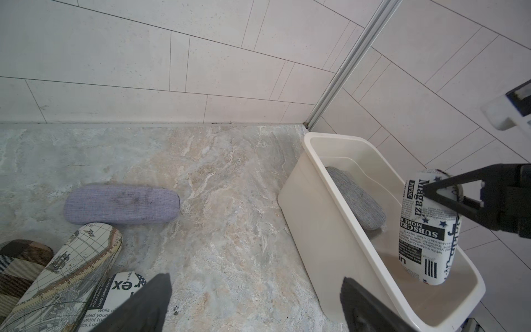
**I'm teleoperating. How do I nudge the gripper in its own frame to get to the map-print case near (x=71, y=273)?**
left 8.9 in, down 4.5 in and forward 3.4 in

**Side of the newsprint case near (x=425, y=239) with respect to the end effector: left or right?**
right

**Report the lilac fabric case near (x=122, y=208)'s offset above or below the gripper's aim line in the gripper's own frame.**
down 3.4 in

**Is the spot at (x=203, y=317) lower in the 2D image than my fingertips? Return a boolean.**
true

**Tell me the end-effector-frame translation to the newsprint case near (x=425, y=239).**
right 9.9 in, down 4.6 in and forward 5.6 in

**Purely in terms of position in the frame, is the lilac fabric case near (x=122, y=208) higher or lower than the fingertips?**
higher

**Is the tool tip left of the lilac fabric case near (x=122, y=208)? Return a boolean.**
false

